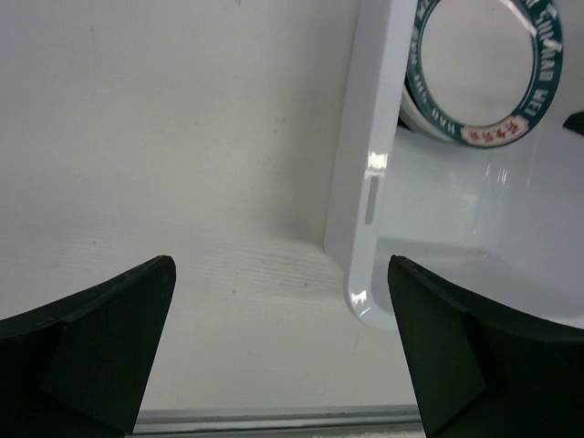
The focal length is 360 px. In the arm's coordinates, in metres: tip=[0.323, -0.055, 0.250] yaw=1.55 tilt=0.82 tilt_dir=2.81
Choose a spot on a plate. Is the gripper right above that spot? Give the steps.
Plate: pixel (484, 78)
Where the gripper would land: (219, 215)
Error right in the picture ≈ 0.296 m
Error up in the picture ≈ 0.152 m
Picture right, in the arm's axes = (cos(yaw), sin(yaw)) = (cos(1.55), sin(1.55)) = (0.021, 1.000)
Picture up, in the arm's axes = (-sin(yaw), cos(yaw)) = (-1.000, 0.021)
Move = error right × picture right + error up × picture up = 0.296 × (0.021, 1.000) + 0.152 × (-1.000, 0.021) = (-0.146, 0.299) m
New position = tip + move = (0.323, -0.055) + (-0.146, 0.299) = (0.177, 0.244) m
Distance to move = √((-0.146)² + 0.299²) = 0.333 m
Lined up (within 0.02 m)? 0.333 ≥ 0.02, so no
